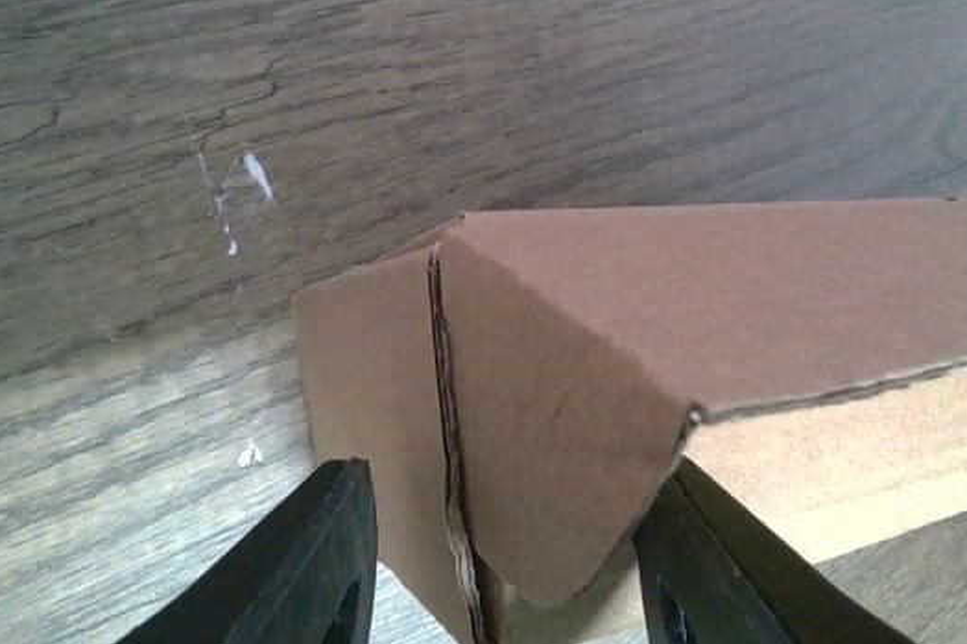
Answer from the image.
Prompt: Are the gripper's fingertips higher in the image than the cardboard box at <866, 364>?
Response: no

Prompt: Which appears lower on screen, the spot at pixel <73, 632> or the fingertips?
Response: the spot at pixel <73, 632>

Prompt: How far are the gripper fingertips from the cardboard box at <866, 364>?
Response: 4.7cm

